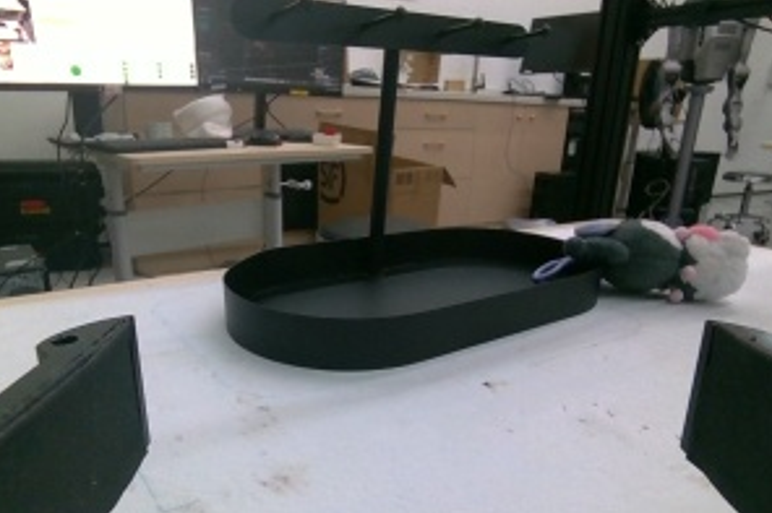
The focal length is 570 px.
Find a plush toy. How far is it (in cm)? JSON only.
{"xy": [684, 264], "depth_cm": 41.9}
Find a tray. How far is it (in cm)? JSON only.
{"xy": [363, 303], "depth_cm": 40.5}
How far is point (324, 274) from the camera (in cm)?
43.9
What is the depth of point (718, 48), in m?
2.996
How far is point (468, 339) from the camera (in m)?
0.334
